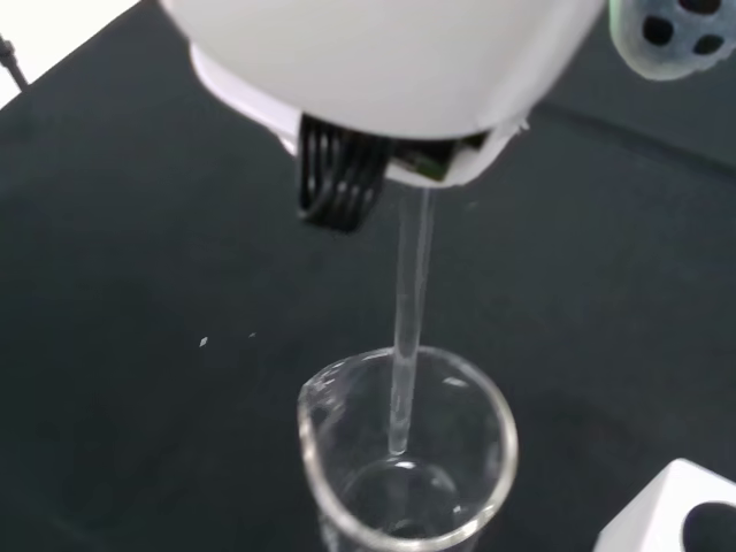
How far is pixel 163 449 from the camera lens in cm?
32.5

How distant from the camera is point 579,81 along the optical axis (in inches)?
18.59

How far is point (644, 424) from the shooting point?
0.332 metres

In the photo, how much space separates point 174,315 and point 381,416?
146mm

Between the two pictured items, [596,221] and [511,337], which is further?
[596,221]

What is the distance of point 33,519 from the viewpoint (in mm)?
306

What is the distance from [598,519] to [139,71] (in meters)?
0.391

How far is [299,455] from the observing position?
0.323m

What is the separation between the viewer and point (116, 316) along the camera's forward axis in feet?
1.200

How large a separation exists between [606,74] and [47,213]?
0.364 m

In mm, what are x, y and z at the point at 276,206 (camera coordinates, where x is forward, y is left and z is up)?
(410, 55, 41)

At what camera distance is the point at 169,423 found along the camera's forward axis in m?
0.332

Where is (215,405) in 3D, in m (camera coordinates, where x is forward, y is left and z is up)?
(0.337, 0.074, -0.062)

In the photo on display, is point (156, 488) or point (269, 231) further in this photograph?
point (269, 231)

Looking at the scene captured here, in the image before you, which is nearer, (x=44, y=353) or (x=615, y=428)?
(x=615, y=428)

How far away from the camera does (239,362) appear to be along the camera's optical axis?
1.150 ft

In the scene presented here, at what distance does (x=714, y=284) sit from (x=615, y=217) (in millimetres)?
63

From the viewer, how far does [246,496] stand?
312mm

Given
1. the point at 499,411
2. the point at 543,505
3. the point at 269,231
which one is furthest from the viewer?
the point at 269,231

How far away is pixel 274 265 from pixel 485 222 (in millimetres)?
123

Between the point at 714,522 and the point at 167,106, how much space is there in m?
0.385

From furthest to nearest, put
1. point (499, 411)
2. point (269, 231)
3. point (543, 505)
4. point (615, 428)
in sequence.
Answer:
1. point (269, 231)
2. point (615, 428)
3. point (543, 505)
4. point (499, 411)

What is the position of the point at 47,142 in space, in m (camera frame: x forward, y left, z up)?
(0.439, 0.200, 0.084)
